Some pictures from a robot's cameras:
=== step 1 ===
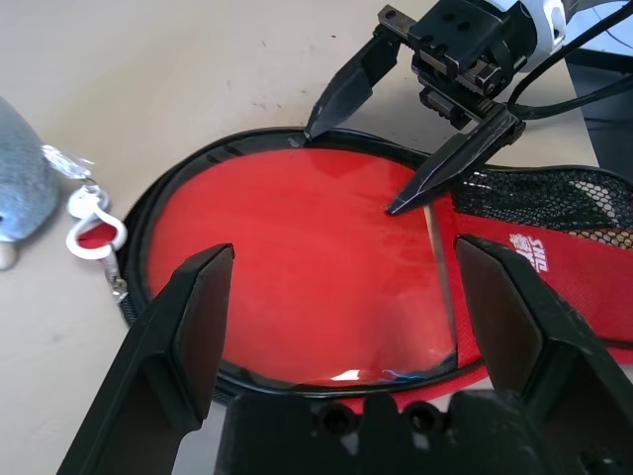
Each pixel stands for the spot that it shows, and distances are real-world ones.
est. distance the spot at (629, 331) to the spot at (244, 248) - 7.6 inches.
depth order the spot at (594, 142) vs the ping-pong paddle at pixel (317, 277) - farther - The spot at (594, 142).
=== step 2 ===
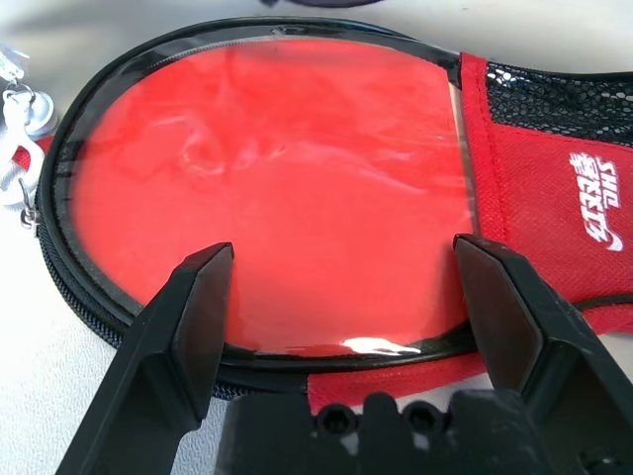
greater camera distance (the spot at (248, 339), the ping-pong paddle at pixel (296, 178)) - The ping-pong paddle at pixel (296, 178).
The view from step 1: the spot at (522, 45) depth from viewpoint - 8.5 inches.
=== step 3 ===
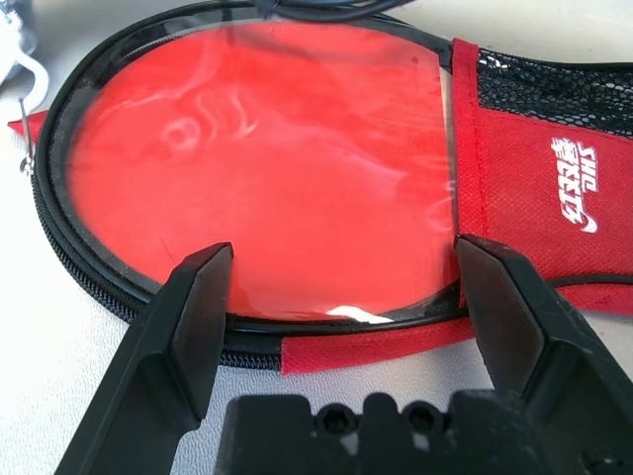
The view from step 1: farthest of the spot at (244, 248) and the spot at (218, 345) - The spot at (244, 248).
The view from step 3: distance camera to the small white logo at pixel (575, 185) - 5.6 inches.
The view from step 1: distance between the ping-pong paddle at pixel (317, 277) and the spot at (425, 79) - 5.7 inches.
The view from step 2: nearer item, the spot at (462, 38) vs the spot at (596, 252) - The spot at (596, 252).
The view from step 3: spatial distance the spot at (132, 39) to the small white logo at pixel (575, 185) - 7.9 inches.
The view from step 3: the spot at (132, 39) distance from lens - 7.2 inches.
